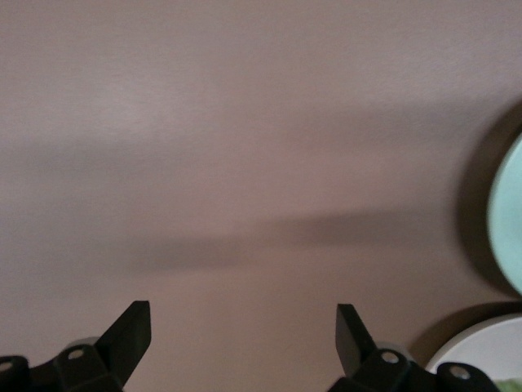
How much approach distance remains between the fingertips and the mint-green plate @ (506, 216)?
About 3.5 inches
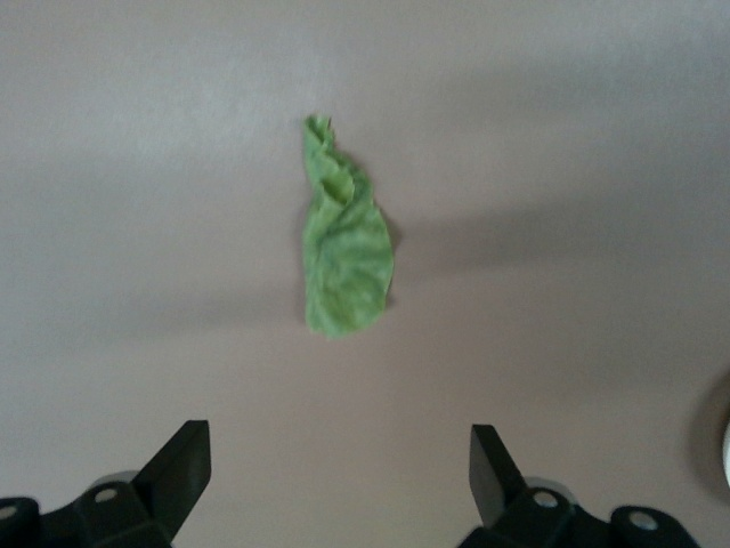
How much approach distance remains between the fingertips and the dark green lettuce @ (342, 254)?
About 6.4 inches
